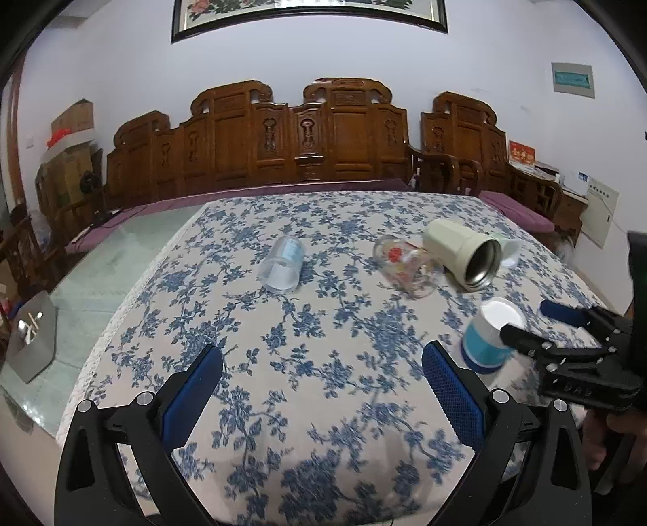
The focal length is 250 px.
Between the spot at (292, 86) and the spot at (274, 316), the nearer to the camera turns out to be the spot at (274, 316).
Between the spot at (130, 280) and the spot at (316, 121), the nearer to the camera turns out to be the spot at (130, 280).
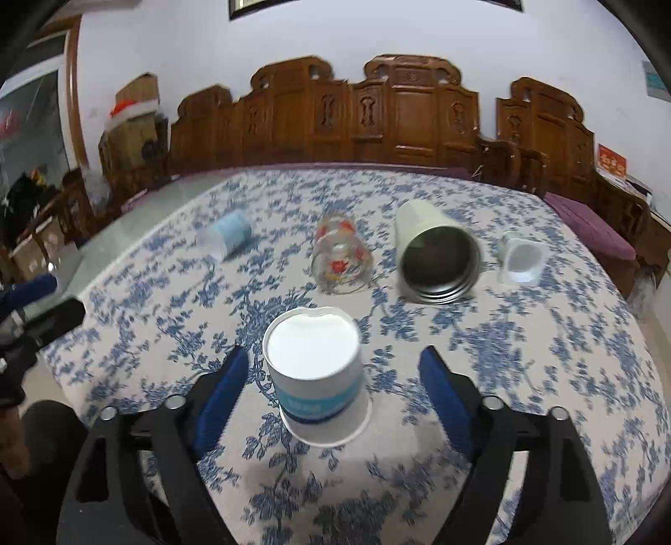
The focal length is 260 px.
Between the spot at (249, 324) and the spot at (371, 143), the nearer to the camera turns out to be the spot at (249, 324).
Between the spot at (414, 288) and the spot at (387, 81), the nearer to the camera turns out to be the spot at (414, 288).
